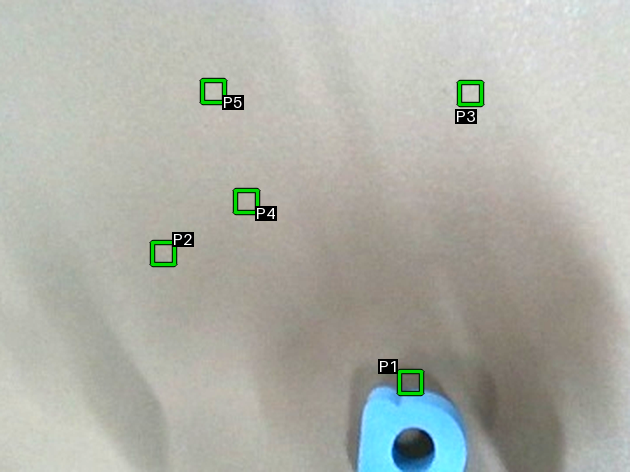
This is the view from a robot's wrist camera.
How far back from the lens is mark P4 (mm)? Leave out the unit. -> 150
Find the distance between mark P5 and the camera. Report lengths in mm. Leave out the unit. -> 147
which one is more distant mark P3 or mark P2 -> mark P2
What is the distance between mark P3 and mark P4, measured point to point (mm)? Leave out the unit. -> 53
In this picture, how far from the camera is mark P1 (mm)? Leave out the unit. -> 151
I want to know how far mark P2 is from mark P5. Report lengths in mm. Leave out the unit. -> 37
